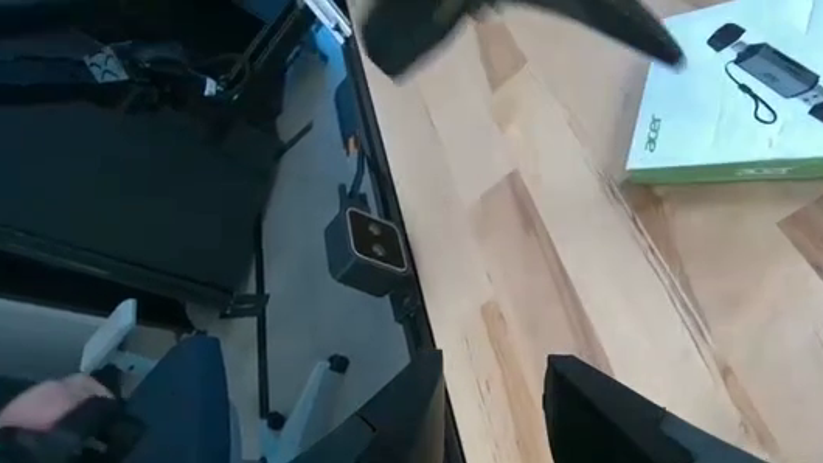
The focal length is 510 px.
[request] how much sideways and how much vertical for the gripper to target the box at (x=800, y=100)
(in meters) Round it.
[reply] Right 0.13m; up 0.05m
[request] How far should I advance the hand so its fingertips are level with the box, in meters? Round it.
[reply] 0.12m
